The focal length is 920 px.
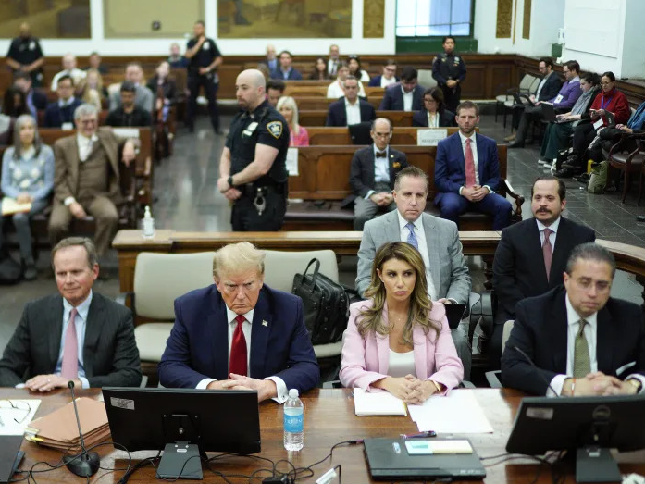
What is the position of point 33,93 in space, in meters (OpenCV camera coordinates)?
(-4.42, -2.28, 13.92)

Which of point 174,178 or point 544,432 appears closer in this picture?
point 544,432

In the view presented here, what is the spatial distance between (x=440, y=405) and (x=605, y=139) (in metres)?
8.93

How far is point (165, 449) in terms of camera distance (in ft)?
9.60

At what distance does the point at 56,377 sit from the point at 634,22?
1120cm

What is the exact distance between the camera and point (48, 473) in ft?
9.51

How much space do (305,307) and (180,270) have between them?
0.75 metres

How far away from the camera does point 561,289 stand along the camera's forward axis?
3746 mm

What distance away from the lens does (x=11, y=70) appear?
1703 centimetres

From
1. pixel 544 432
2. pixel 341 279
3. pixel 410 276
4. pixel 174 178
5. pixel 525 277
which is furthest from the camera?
pixel 174 178

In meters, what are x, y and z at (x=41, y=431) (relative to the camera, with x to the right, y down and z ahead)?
(-0.96, 0.65, 3.10)

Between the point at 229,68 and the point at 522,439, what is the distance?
15812 mm

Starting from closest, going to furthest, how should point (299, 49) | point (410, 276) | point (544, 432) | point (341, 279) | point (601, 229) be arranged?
1. point (544, 432)
2. point (410, 276)
3. point (341, 279)
4. point (601, 229)
5. point (299, 49)

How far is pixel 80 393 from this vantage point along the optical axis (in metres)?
3.51

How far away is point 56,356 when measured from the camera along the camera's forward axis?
3944 mm

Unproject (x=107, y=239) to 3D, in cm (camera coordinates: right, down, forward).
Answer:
(-185, -2, 786)

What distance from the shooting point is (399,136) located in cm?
945

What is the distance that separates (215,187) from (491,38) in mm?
9470

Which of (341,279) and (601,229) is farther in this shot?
(601,229)

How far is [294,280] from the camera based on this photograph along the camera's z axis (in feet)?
15.9

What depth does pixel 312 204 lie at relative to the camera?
8.26 meters

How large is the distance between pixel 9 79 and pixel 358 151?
36.5ft

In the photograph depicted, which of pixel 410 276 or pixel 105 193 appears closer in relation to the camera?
pixel 410 276
